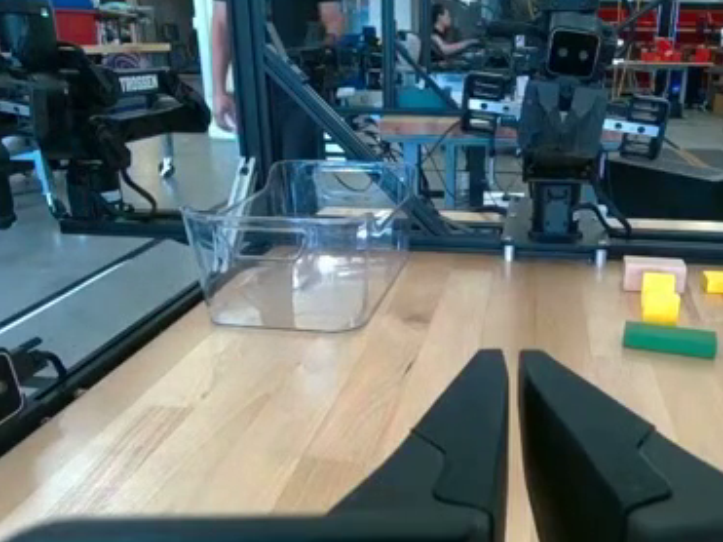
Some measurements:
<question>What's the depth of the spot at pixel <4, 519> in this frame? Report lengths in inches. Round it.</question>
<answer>The camera is 14 in from the spot at pixel <4, 519>.</answer>
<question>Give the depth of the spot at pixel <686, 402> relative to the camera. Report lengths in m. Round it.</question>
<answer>It's roughly 0.42 m from the lens.</answer>
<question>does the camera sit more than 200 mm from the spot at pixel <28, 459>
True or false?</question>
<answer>True</answer>
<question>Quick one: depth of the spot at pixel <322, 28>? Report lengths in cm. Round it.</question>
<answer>Close to 209 cm.</answer>
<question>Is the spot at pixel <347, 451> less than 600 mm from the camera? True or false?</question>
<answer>True</answer>
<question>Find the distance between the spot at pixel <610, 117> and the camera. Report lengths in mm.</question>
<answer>Maybe 569 mm.</answer>
